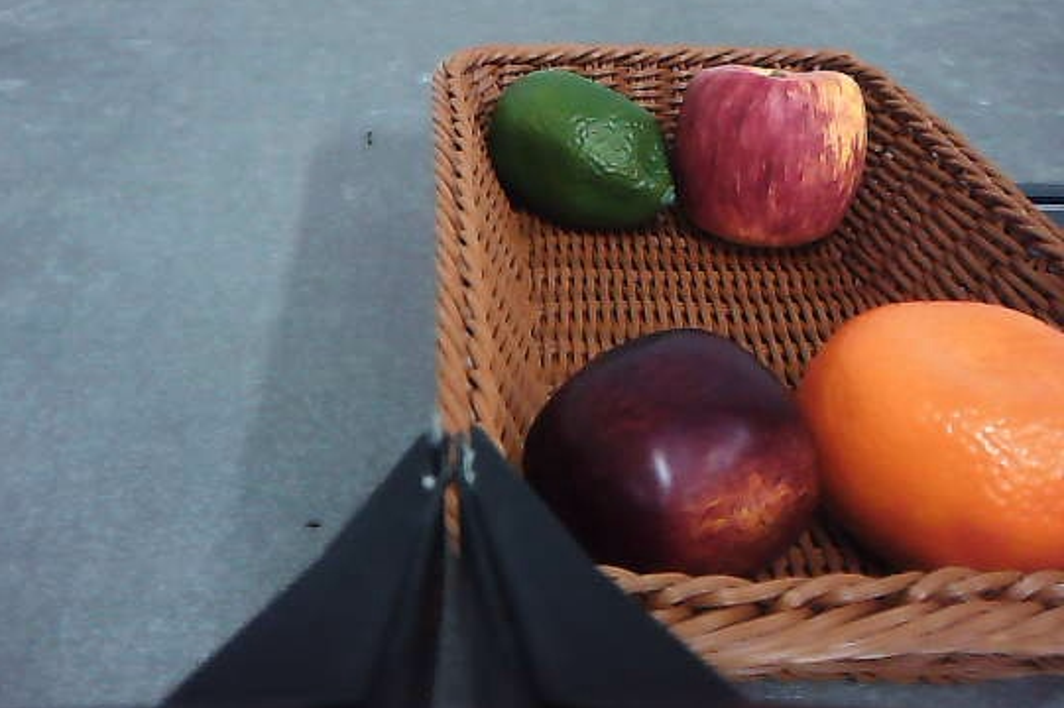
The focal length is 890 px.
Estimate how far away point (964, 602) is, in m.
0.165
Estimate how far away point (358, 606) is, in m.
0.082
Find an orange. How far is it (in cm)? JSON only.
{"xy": [931, 402], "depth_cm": 20.6}
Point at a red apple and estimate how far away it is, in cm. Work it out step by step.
Location: (769, 140)
Edges: (676, 150), (864, 163)
Apparent size = sqrt((864 - 676)^2 + (163 - 150)^2) = 188 px
Actual size: about 6.8 cm
Distance = focal length * actual size / apparent size = 890 * 6.8 / 188 = 32.2 cm
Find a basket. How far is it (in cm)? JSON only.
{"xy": [537, 294], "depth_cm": 33.4}
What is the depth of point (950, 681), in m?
0.214
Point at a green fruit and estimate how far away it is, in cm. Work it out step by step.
Location: (577, 150)
Edges: (491, 116), (674, 194)
Apparent size = sqrt((674 - 491)^2 + (194 - 116)^2) = 199 px
Actual size: about 8.1 cm
Distance = focal length * actual size / apparent size = 890 * 8.1 / 199 = 36.2 cm
